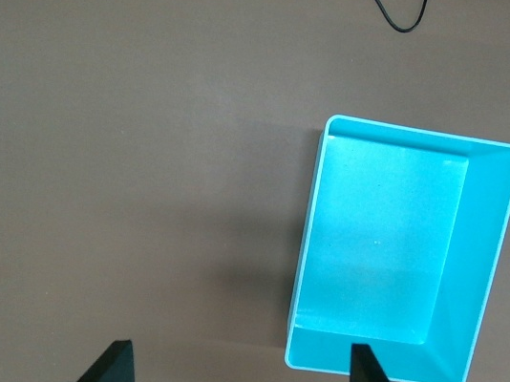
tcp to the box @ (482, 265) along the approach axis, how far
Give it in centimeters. roughly 29.1cm
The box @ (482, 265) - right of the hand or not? yes
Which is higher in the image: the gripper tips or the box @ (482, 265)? the box @ (482, 265)
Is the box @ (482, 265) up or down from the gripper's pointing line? down
